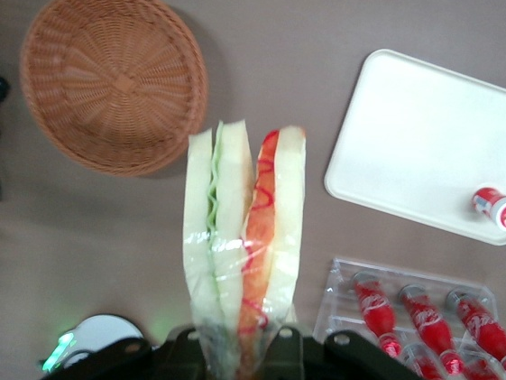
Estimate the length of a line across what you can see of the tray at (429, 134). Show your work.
Actual size: about 26.5 cm
Opposite edges: (424, 223), (472, 78)
Apparent size = sqrt((472 - 424)^2 + (223 - 78)^2) = 153 px
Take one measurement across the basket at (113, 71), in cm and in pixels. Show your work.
Actual size: about 28.8 cm
Opposite edges: (52, 140), (177, 16)
Apparent size = sqrt((177 - 52)^2 + (140 - 16)^2) = 176 px
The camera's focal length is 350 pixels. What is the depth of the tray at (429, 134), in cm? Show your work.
Distance = focal length * actual size / apparent size = 350 * 26.5 / 153 = 60.6 cm
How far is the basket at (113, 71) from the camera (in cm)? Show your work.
Distance = focal length * actual size / apparent size = 350 * 28.8 / 176 = 57.3 cm
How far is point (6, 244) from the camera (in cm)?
66.8
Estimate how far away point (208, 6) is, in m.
0.564
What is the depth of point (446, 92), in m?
0.589
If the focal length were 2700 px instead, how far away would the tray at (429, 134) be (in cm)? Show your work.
Distance = focal length * actual size / apparent size = 2700 * 26.5 / 153 = 467.6 cm
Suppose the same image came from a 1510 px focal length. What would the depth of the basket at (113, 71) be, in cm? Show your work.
Distance = focal length * actual size / apparent size = 1510 * 28.8 / 176 = 247.1 cm
